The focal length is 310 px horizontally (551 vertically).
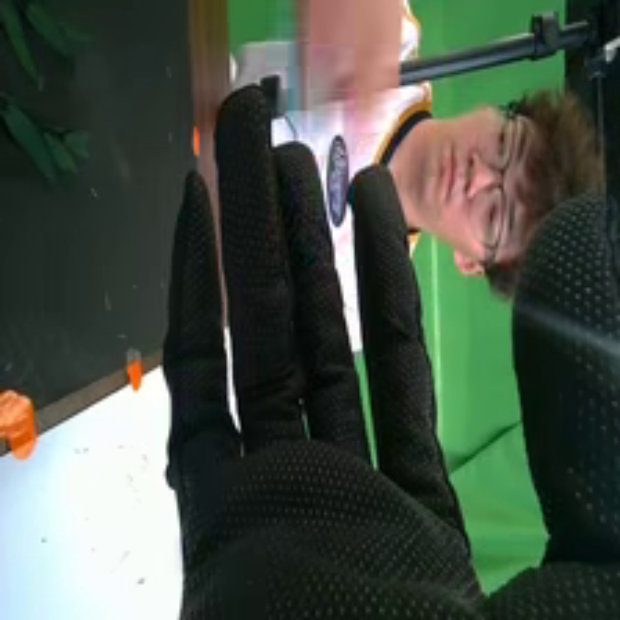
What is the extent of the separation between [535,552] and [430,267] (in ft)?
2.403

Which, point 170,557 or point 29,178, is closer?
point 29,178

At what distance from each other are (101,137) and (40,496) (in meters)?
0.128

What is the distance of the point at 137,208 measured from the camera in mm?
236

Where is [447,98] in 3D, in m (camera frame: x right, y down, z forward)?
(0.494, -0.435, 1.147)

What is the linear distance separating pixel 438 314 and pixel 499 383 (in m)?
0.268

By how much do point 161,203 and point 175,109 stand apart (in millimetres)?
62

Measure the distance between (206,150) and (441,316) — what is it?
103.8 centimetres

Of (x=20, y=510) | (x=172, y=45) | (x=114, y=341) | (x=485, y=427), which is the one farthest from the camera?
(x=485, y=427)

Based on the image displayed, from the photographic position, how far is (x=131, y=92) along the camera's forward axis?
0.237 metres

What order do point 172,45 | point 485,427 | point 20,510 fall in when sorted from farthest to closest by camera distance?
point 485,427, point 172,45, point 20,510

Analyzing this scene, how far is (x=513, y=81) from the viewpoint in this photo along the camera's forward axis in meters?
1.131

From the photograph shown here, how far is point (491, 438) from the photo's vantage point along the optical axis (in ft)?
3.862

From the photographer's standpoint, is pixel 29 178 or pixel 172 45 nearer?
pixel 29 178

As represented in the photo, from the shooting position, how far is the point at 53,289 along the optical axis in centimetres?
16.9

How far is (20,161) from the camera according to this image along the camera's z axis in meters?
0.156

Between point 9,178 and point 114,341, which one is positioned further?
point 114,341

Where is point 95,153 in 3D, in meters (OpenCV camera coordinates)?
(-0.141, -0.056, 0.201)

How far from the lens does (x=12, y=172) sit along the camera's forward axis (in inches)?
5.96

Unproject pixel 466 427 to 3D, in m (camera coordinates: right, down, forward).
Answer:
(0.583, 0.257, 1.185)

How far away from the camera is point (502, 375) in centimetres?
116.7

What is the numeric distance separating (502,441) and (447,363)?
26.9cm

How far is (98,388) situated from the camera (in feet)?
0.640
